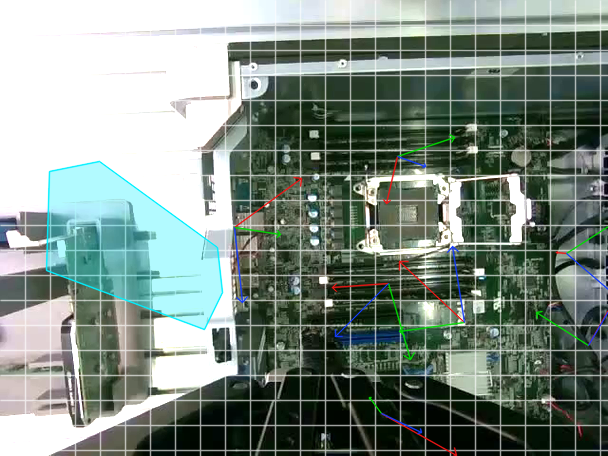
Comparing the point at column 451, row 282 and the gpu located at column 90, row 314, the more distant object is the point at column 451, row 282.
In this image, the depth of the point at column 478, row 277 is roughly 360 mm.
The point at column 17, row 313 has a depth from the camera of 366 mm.
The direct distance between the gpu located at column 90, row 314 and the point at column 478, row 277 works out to 352 mm.
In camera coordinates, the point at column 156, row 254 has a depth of 376 mm.
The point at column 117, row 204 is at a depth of 367 mm.
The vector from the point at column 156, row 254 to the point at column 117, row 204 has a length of 62 mm.
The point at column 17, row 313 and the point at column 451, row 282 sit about 428 mm from each other.
